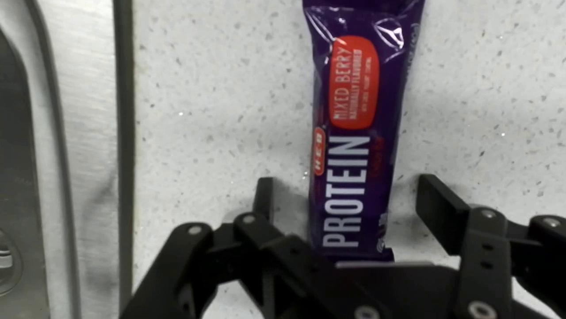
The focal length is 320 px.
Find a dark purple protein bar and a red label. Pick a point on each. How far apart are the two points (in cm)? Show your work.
Dark purple protein bar: pixel (364, 31), depth ≈ 11.8 cm
Red label: pixel (354, 63), depth ≈ 12.1 cm
Offset across the image ≈ 1.1 cm
Depth offset = 12.1 − 11.8 = 0.3 cm
Total distance = √(offset across the image² + depth offset²) = √(1.1² + 0.3²) = 1.1 cm
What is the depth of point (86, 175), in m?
0.158
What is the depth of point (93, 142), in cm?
15.2
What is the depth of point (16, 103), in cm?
27.6
